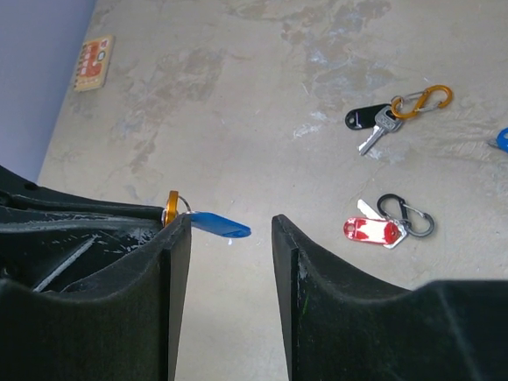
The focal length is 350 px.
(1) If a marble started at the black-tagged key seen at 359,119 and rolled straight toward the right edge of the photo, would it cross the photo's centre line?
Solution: no
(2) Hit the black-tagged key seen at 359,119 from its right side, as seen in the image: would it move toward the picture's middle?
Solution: yes
